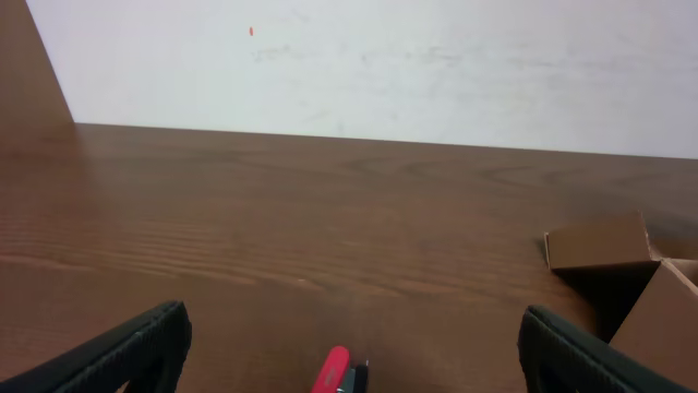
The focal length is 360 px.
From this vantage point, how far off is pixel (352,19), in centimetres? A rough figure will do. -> 52 centimetres
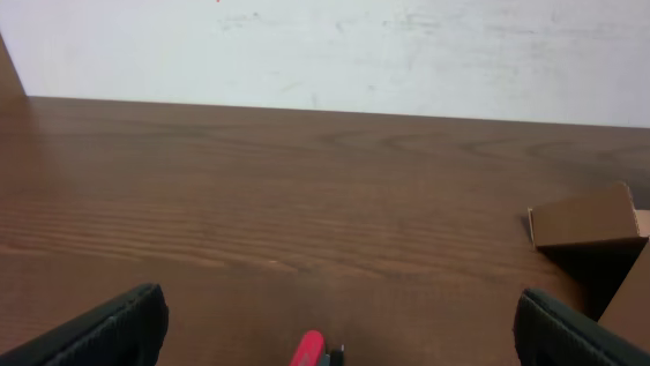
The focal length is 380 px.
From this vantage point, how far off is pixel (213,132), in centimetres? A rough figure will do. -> 55 centimetres
